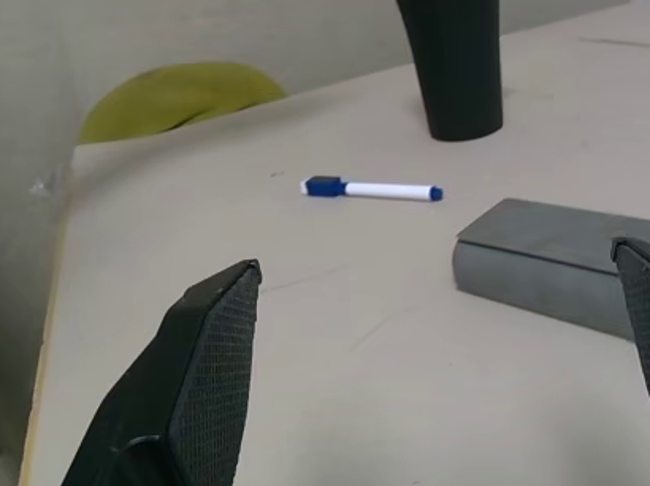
point (630, 75) depth estimate (cm) = 51.6
point (484, 429) depth from viewpoint (cm) = 21.9
farther object (point (286, 49) | point (275, 301)) = point (286, 49)
point (286, 49) distance from point (184, 401) (cm) = 97.8
true distance point (536, 423) to point (438, 106) (cm) = 29.3
point (184, 401) camera range (cm) = 8.9
nearest to cam (point (536, 423)|point (438, 106)) = point (536, 423)
